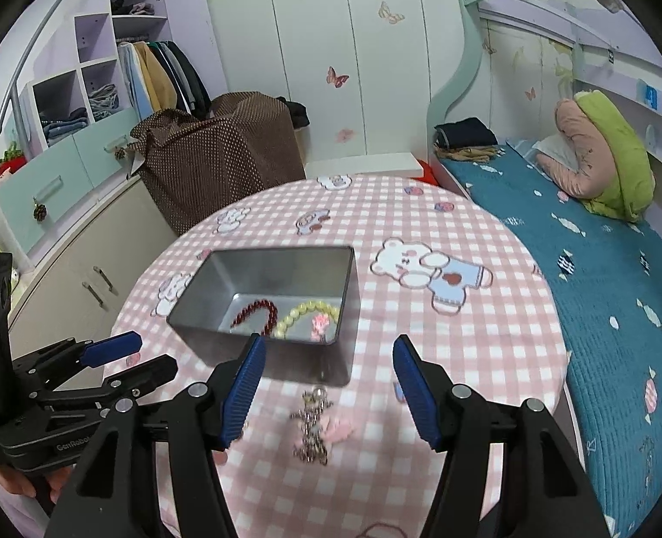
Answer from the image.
Where along the depth axis is pixel [140, 122], counting from the camera? Use a full sentence. Answer: Pixel [140, 122] is at a depth of 0.771 m.
Do you think pixel [463, 407] or pixel [361, 206] is closer to the camera? Use a full sentence. Answer: Comparing how far pixel [463, 407] and pixel [361, 206] are from the camera, the nearer is pixel [463, 407].
What's nearer the camera in this picture, pixel [204, 209] or pixel [224, 74]? Use a full sentence. Answer: Out of pixel [204, 209] and pixel [224, 74], closest to the camera is pixel [204, 209].
Could you estimate how far pixel [470, 88] is from the camera? Use a full sentence. Answer: Looking through the camera, pixel [470, 88] is about 1.110 m away.
Estimate the real-world distance between pixel [470, 88] and pixel [463, 407]. Use a full sentence. Answer: distance from pixel [470, 88] to pixel [463, 407] is roughly 1.678 m
At what distance from the camera does pixel [138, 256] appear? Use a full sentence. Answer: In camera coordinates, pixel [138, 256] has a depth of 0.796 m.
